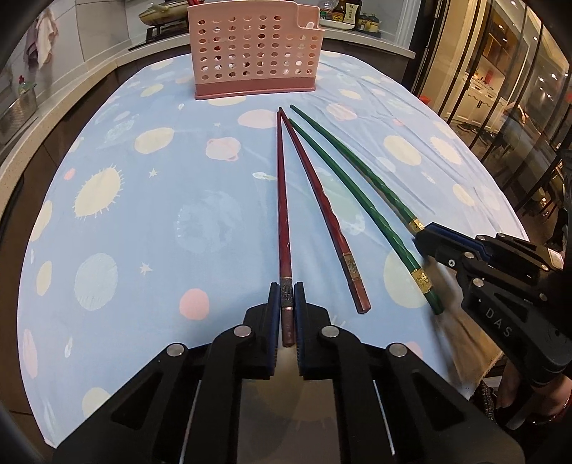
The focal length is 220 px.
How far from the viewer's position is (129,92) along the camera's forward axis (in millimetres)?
296

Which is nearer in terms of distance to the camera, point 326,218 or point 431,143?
point 326,218

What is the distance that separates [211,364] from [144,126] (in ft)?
0.935

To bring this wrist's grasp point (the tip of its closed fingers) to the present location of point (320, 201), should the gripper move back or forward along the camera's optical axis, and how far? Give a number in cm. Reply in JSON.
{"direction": "forward", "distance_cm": 3.6}

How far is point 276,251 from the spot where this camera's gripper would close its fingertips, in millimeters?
26

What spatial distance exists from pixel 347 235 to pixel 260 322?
9.3 centimetres

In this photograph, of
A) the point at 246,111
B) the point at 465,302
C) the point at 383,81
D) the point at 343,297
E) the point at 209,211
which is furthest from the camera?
the point at 383,81

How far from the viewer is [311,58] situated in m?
0.246

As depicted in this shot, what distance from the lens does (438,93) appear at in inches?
55.32

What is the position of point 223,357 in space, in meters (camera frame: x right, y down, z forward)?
(-0.021, 0.042, 0.063)

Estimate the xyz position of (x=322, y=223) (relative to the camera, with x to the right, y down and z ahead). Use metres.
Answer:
(0.026, -0.006, 0.157)

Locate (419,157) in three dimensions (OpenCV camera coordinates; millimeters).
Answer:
(163, -90, 223)

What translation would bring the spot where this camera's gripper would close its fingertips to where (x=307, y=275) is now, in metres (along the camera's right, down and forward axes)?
(0.013, -0.008, 0.005)

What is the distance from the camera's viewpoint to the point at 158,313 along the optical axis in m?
0.113

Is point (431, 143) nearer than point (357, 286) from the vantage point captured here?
No

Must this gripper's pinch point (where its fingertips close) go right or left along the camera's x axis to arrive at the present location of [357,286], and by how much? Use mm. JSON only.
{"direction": "right", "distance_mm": 44}

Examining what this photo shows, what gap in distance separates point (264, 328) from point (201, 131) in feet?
0.694

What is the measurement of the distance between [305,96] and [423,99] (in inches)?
57.92

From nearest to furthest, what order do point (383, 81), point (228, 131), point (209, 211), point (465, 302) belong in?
point (465, 302) → point (209, 211) → point (228, 131) → point (383, 81)

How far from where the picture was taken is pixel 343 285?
0.437 feet

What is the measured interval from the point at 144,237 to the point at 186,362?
0.113 metres

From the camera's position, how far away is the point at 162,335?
0.348 ft

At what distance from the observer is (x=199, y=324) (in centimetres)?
11.3

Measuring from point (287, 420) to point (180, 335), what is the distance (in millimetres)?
79

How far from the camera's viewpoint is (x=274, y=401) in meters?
0.093

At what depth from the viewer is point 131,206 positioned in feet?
0.500

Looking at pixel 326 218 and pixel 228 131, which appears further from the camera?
pixel 228 131
